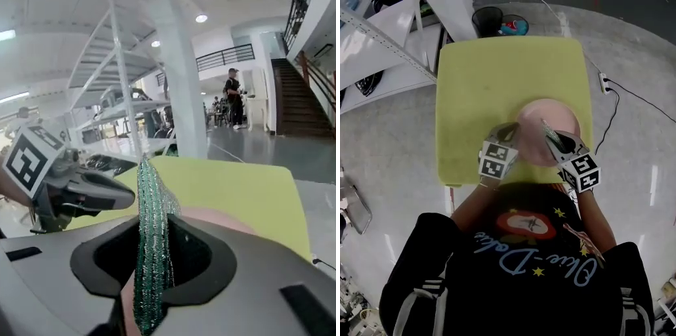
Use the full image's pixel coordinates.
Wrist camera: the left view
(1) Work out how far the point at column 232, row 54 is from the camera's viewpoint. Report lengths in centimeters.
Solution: 377.5 centimeters
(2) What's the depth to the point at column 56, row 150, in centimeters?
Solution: 11.5 centimeters
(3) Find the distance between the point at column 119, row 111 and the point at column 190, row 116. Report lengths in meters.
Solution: 0.591 meters
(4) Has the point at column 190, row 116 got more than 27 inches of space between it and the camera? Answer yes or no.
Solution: yes
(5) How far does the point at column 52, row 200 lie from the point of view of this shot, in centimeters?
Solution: 11.4 centimeters
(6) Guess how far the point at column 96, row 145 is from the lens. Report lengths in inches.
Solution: 77.5 inches
